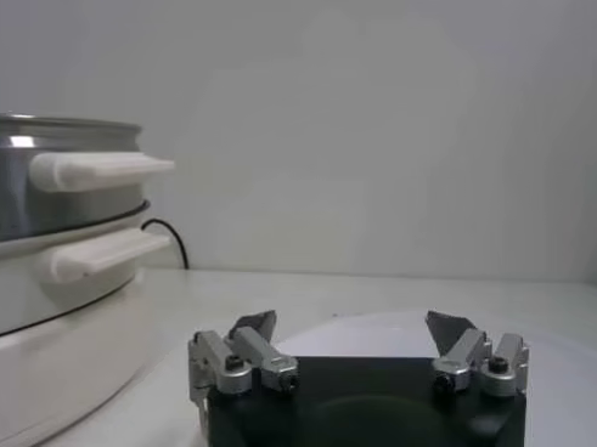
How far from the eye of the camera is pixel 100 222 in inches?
11.86

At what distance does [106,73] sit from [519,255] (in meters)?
0.69

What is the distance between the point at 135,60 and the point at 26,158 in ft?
1.45

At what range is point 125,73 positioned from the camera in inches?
25.16

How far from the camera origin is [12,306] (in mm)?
262

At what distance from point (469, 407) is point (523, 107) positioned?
0.52 m

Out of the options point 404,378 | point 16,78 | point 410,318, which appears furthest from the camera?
point 16,78

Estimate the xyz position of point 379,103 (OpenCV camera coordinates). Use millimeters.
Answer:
(117, -170, 558)

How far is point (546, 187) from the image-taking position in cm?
53.8

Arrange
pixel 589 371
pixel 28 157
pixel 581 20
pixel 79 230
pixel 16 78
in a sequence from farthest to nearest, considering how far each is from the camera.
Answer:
1. pixel 16 78
2. pixel 581 20
3. pixel 589 371
4. pixel 79 230
5. pixel 28 157

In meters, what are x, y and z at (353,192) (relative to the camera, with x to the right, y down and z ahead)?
(0.083, -0.046, 0.593)

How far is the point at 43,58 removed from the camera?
2.185ft

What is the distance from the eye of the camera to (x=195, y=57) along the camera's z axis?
2.000ft

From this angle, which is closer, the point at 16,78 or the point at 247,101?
the point at 247,101

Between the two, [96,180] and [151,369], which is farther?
[151,369]

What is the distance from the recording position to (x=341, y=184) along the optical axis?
594 millimetres

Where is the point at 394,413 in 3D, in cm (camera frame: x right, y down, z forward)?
(3.2, 6.3, 12.8)

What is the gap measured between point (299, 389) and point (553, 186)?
547 mm

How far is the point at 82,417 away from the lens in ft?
1.05

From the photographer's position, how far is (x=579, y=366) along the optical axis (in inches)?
13.10

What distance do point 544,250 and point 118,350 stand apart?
560mm

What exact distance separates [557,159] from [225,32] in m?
0.51

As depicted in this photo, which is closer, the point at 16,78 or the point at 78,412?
the point at 78,412
